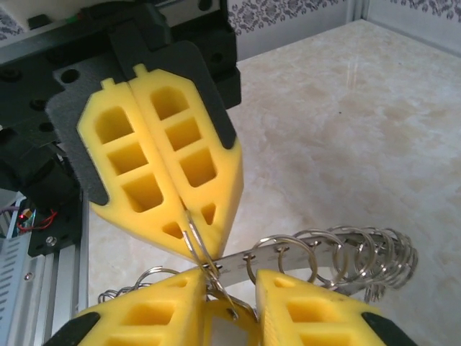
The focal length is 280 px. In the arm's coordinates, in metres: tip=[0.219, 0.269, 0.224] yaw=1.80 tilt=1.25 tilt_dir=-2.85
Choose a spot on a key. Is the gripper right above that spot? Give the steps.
Key: pixel (238, 326)
Where the gripper would land: (233, 286)
Offset right in the image ≈ 0.000 m
Offset up in the image ≈ -0.010 m
Image right, in the arm's axes = (cos(yaw), sin(yaw)) = (cos(1.80), sin(1.80)) = (-0.227, 0.974)
Image up, in the arm's axes = (-sin(yaw), cos(yaw)) = (-0.974, -0.227)
Move = offset right · image right + offset up · image up = 0.000 · (-0.227, 0.974) + (-0.010) · (-0.974, -0.227) = (0.010, 0.002) m
Target = tip + move = (0.219, 0.269) + (0.010, 0.002) = (0.229, 0.271) m
Distance to move = √(0.010² + 0.002²) = 0.010 m
Lined up (within 0.02 m)? 0.010 < 0.02, so yes
